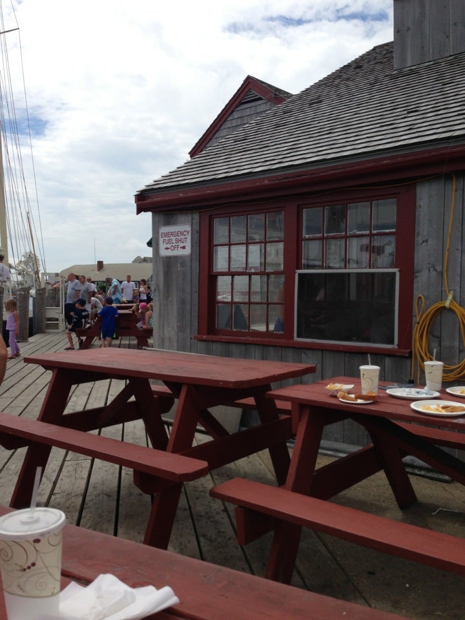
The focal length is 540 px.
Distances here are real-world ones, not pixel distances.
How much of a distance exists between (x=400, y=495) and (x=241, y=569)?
1.48 m

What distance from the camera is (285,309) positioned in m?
5.73

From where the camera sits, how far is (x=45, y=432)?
3572 mm

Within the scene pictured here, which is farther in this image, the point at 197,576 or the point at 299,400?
the point at 299,400

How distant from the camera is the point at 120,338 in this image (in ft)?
52.9

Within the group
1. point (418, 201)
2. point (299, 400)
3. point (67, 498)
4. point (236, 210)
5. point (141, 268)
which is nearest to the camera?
point (299, 400)

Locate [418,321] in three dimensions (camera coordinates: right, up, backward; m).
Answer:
(1.65, -0.11, -4.78)

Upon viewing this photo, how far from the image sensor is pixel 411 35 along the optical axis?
733cm

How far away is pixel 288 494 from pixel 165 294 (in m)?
4.45

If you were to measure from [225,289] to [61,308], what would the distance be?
44.7ft

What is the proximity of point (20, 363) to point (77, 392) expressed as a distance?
327cm

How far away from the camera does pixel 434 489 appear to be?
4426 mm

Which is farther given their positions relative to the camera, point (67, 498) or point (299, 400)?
point (67, 498)

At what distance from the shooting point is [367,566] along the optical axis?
3154 mm

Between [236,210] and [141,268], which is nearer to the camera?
[236,210]

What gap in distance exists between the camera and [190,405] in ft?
11.2

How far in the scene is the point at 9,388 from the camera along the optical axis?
8141mm

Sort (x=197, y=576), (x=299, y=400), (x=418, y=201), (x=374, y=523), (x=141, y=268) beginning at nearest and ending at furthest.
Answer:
1. (x=197, y=576)
2. (x=374, y=523)
3. (x=299, y=400)
4. (x=418, y=201)
5. (x=141, y=268)

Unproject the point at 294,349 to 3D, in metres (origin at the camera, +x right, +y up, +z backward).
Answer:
(0.65, -0.41, -5.64)

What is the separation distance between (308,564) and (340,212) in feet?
10.9

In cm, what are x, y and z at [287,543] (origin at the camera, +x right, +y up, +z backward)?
(28, -120, -279)

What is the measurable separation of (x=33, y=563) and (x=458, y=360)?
4.30 meters

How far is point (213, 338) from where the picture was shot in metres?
6.31
